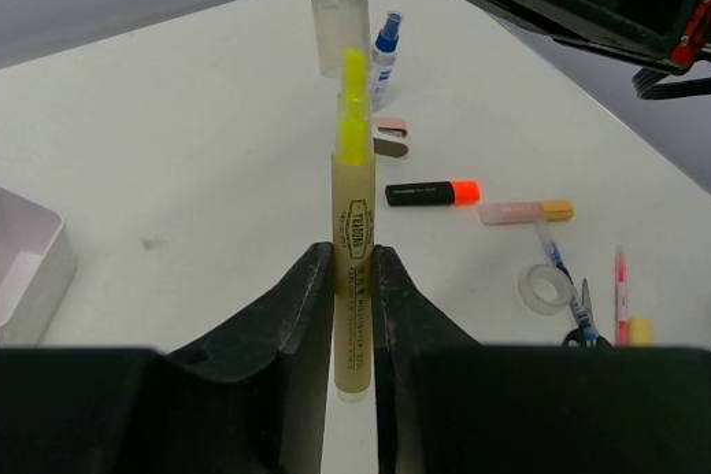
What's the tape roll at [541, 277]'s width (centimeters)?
About 5.5 centimeters, judging by the image.
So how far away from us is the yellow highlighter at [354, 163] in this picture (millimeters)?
Somewhere near 125 millimeters.
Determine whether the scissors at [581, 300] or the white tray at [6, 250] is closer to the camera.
Closer: the white tray
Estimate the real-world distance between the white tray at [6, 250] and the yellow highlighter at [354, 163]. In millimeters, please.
Roughly 414 millimeters in a straight line.
